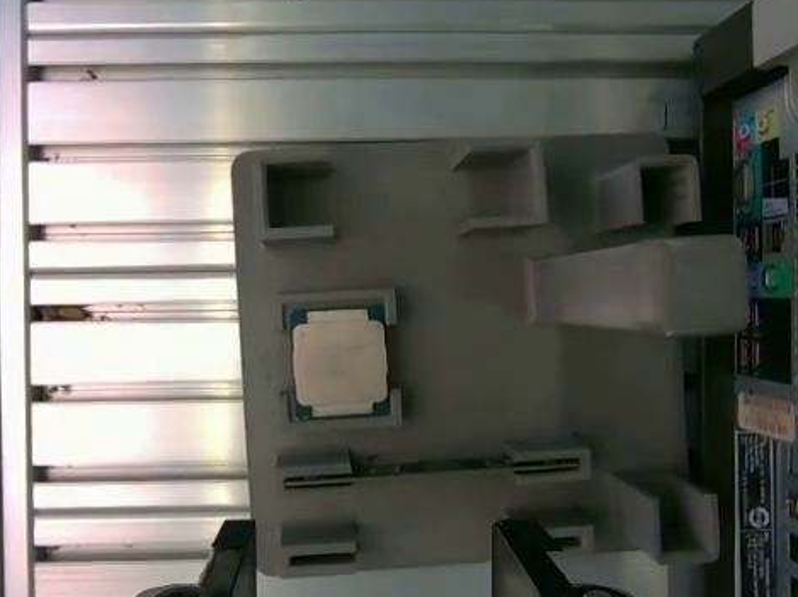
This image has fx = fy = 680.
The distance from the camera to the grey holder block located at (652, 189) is 31 cm.
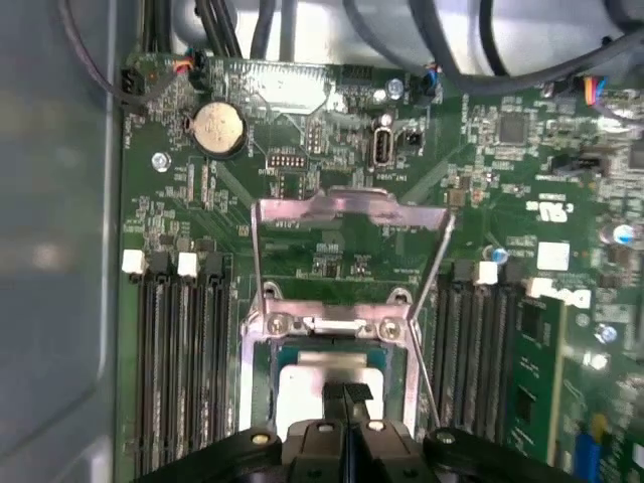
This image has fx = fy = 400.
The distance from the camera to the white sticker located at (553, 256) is 17 cm.
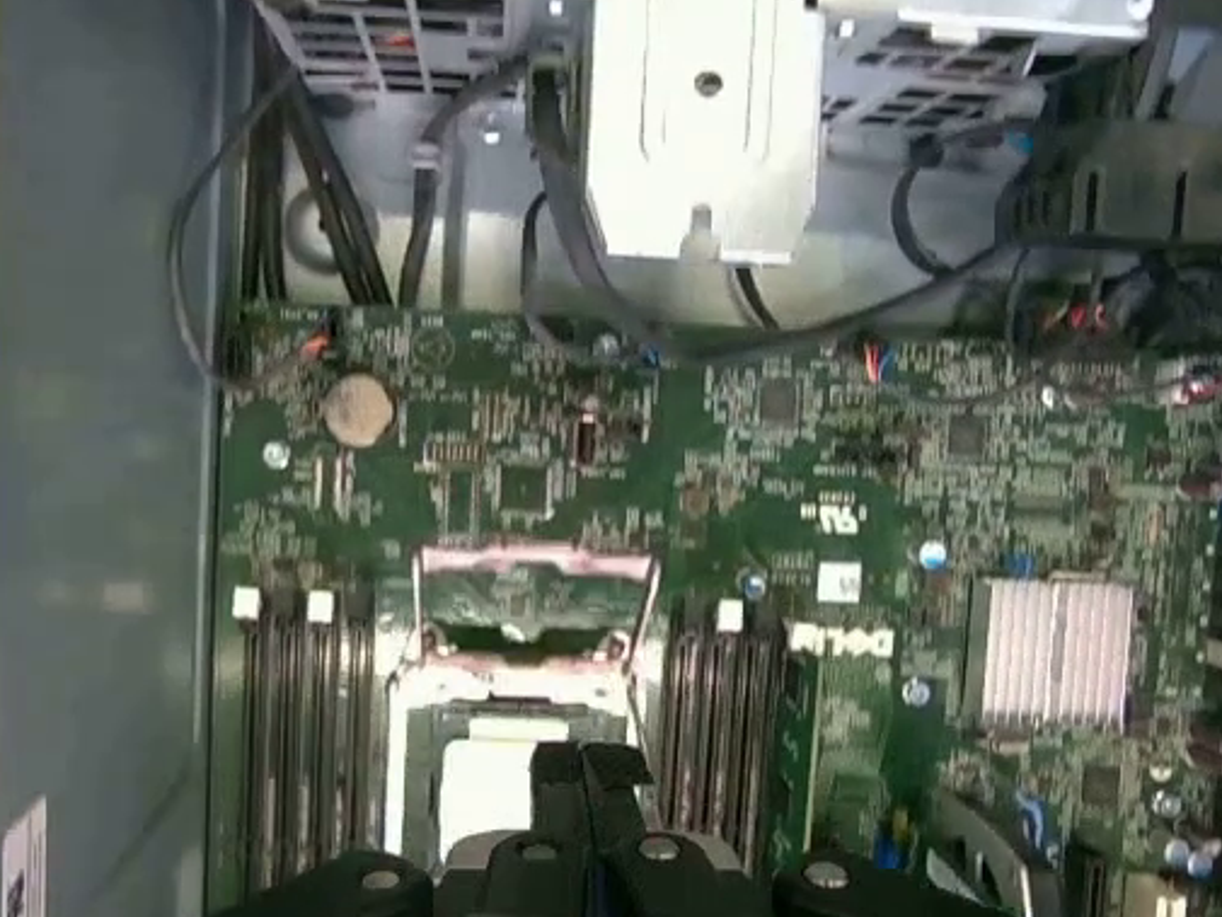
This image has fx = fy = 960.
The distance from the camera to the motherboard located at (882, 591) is 29 cm.
